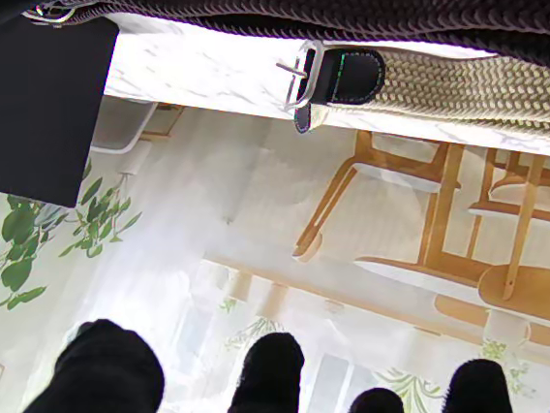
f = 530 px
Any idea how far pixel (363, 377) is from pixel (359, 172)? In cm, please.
26.7 cm

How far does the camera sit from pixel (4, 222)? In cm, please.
106.3 cm

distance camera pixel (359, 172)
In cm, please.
70.7 cm

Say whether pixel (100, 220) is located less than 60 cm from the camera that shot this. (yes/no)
no

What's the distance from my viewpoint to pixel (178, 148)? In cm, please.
88.3 cm

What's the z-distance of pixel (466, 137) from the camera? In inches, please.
17.1 in

